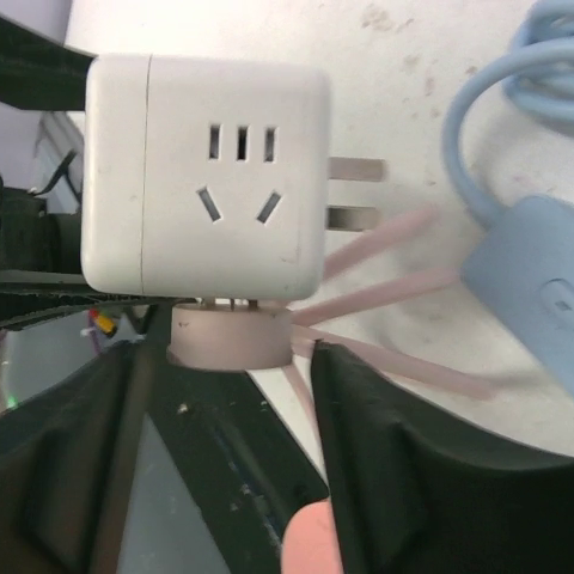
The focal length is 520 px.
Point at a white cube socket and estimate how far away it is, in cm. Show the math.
Pixel: (209, 128)
Edge pixels: (85, 173), (325, 181)
Apparent span = √((325 - 85)² + (181 - 173)²) = 240 px
Actual span ≈ 5.4 cm
Distance from the camera = focal length × actual span / apparent span = 520 × 5.4 / 240 = 11.7 cm
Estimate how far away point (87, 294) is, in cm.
15.5
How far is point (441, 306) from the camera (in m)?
0.241
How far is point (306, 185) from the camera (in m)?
0.117
